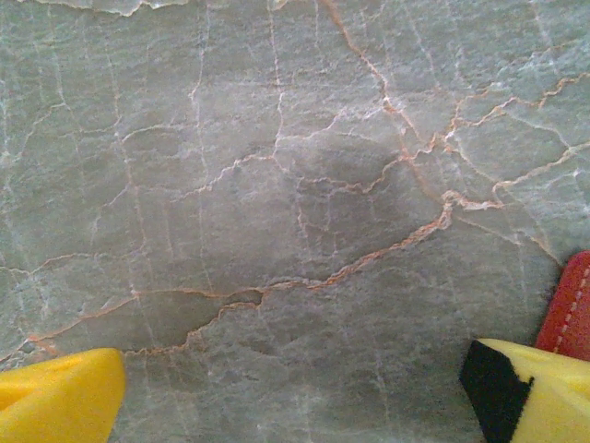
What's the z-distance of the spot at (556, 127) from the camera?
3.4 in

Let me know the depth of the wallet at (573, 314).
3.3 in

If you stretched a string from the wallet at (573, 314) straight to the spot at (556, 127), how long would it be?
1.7 in

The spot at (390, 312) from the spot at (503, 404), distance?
1.2 in

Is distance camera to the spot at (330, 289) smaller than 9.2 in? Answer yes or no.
yes

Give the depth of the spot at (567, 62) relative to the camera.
3.3 in

